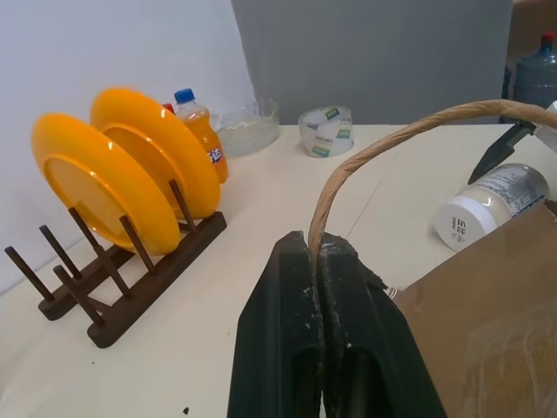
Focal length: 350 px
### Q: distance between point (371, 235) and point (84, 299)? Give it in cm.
about 29.6 centimetres

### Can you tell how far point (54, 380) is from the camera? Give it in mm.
about 309 millimetres

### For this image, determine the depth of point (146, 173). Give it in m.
about 0.304 metres

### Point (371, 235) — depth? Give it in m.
about 0.380 metres

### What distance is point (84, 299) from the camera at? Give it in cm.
about 32.2 centimetres

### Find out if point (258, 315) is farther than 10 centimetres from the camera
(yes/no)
no

